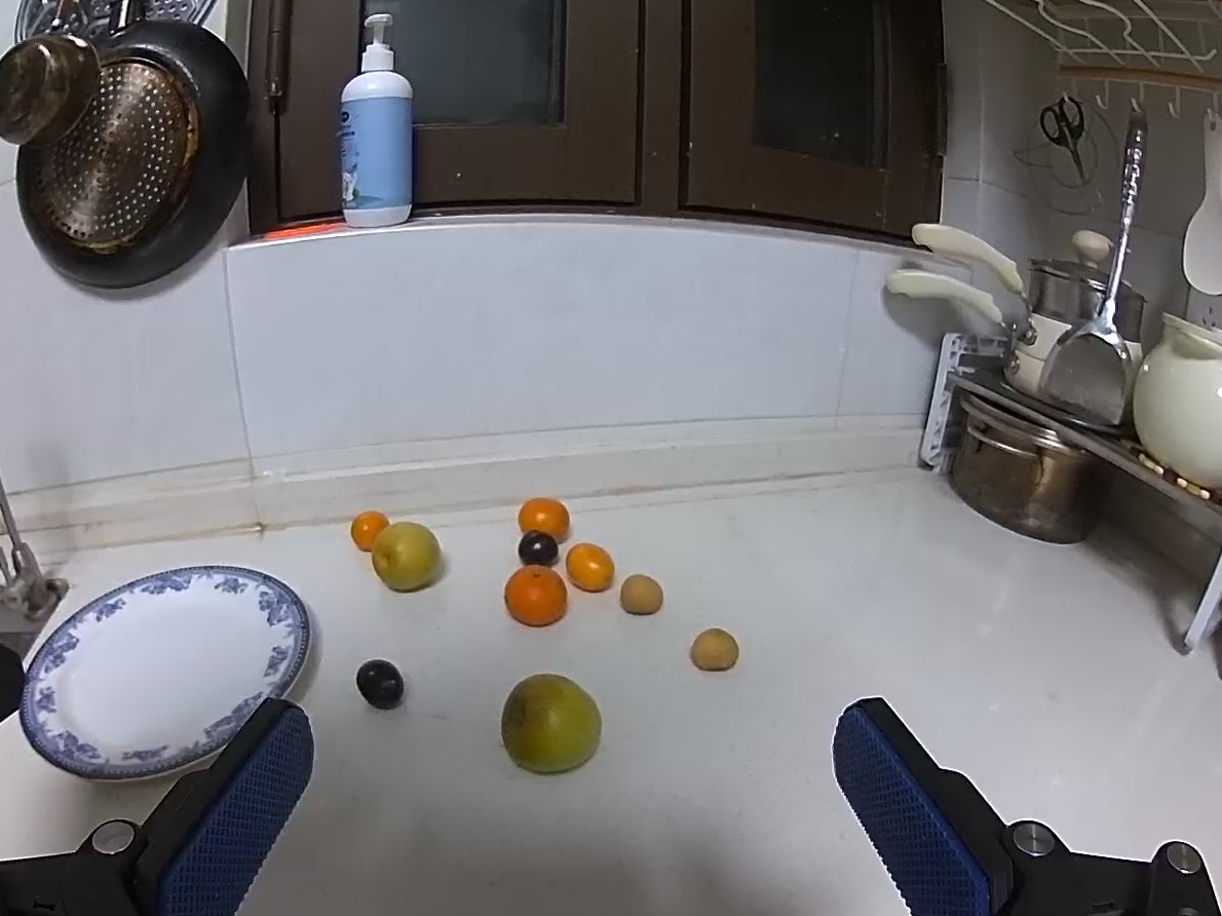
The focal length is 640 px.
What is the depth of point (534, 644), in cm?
39.6
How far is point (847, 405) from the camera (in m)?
0.635
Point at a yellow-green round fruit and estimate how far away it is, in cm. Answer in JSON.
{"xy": [550, 722], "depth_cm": 28.5}
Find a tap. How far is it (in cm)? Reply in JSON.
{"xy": [31, 593], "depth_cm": 39.3}
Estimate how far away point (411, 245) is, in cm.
46.3
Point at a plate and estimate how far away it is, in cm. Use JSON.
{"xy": [167, 661], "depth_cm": 35.0}
